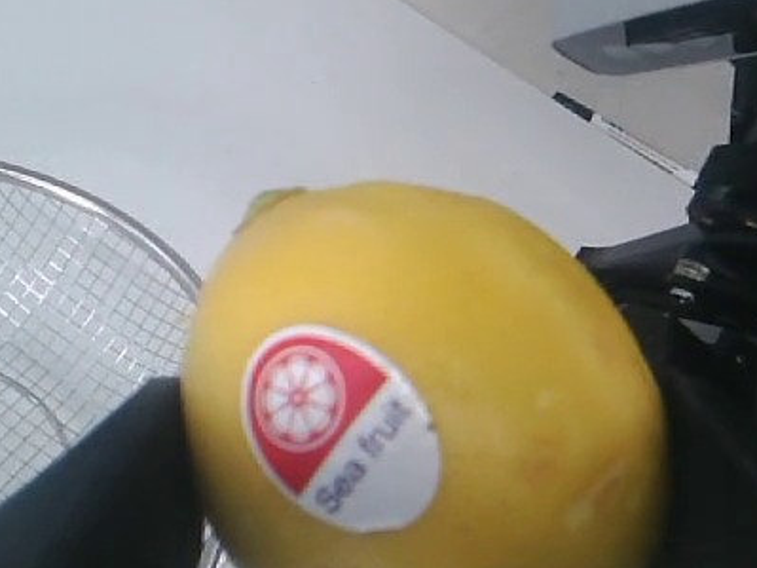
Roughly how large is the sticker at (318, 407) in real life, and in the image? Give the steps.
True span ≈ 2.3 cm
Opposite edges: (259, 348), (423, 511)
Apparent span = √((423 - 259)² + (511 - 348)²) = 231 px
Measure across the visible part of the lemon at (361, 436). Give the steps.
True span ≈ 5.2 cm
Opposite edges: (190, 436), (664, 436)
Apparent span = 664 - 190 = 474 px
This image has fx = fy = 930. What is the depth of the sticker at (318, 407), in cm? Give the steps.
Distance from the camera = focal length × true span / apparent span = 930 × 2.3 / 231 = 9.3 cm
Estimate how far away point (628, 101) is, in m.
0.814
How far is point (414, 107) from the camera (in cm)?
64.4
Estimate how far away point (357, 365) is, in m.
0.092
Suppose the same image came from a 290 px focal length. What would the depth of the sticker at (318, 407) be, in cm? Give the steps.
Distance from the camera = focal length × true span / apparent span = 290 × 2.3 / 231 = 2.9 cm
